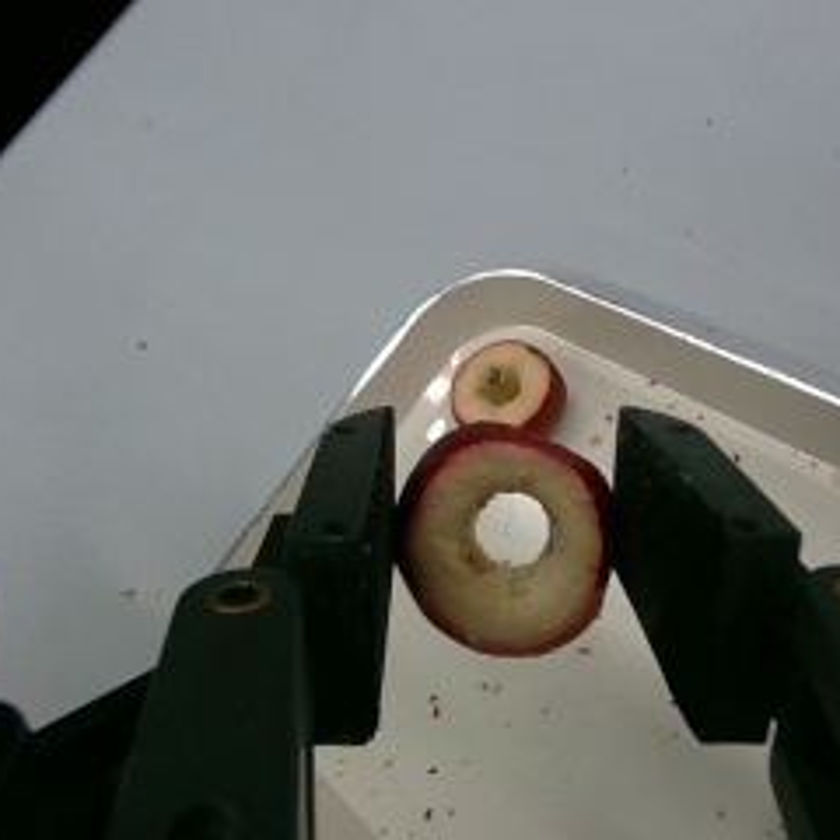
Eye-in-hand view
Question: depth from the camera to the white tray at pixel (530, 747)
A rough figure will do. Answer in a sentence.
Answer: The estimated depth of the white tray at pixel (530, 747) from the camera is 0.17 metres.

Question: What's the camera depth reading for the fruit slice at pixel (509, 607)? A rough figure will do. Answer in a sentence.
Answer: From the lens, the fruit slice at pixel (509, 607) is about 0.08 metres away.

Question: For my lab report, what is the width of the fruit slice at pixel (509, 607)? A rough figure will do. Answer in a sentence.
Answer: The breadth of the fruit slice at pixel (509, 607) is about 0.02 metres.

